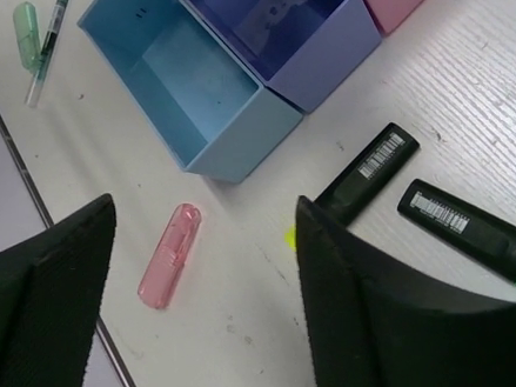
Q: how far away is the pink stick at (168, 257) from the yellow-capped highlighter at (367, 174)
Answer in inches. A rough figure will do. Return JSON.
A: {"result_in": 7}
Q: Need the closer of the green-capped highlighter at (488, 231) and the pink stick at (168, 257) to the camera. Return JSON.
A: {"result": "green-capped highlighter"}
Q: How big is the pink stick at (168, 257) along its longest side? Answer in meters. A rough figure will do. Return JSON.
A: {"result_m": 0.09}
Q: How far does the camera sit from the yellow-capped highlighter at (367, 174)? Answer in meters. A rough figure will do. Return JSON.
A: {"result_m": 0.29}
